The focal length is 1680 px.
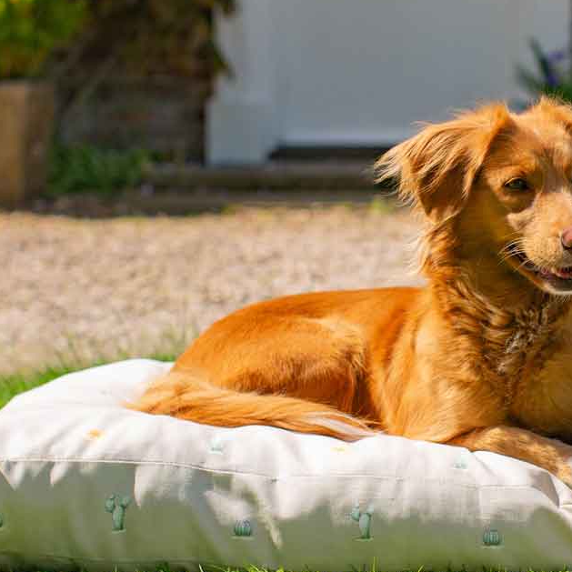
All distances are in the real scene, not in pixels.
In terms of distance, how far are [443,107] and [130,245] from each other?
272cm

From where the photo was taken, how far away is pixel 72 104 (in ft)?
30.8

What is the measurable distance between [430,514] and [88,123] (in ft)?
22.0

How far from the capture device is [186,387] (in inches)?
134

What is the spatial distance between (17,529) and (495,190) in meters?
1.06

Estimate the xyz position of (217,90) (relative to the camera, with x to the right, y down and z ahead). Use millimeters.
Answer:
(-372, -1067, 9191)

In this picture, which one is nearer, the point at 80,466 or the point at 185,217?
the point at 80,466

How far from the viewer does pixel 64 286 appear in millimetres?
6364

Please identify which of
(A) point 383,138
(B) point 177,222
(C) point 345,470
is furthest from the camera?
(A) point 383,138

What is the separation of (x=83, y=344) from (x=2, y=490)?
2.27m

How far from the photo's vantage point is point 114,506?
305cm

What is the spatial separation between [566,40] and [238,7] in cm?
178

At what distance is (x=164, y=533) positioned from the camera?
3.05 metres

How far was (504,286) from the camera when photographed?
3145 mm

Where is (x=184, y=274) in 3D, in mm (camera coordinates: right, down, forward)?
(-389, -46, 6493)

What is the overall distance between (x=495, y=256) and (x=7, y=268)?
391 centimetres

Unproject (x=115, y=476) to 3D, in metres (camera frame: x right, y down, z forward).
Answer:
(-0.30, 0.34, 3.05)

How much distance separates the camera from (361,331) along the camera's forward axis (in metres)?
3.57

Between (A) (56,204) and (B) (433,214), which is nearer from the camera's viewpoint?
(B) (433,214)

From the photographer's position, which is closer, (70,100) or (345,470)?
(345,470)

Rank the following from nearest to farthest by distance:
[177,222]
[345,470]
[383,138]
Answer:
1. [345,470]
2. [177,222]
3. [383,138]

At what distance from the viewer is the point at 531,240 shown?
2986 millimetres

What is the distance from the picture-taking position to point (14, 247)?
7193mm
